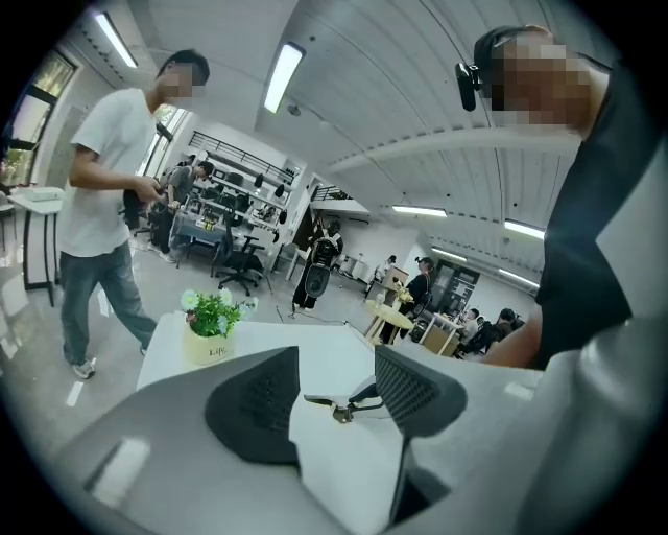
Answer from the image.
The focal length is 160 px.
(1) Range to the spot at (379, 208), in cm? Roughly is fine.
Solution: 441 centimetres.
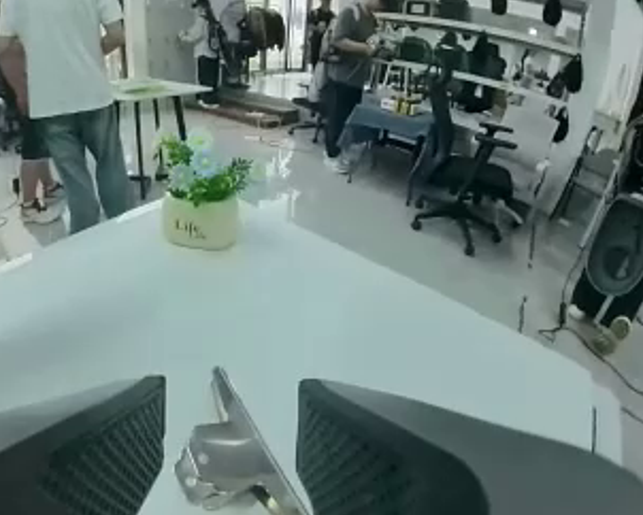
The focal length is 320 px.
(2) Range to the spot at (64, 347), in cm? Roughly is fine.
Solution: 28 centimetres.
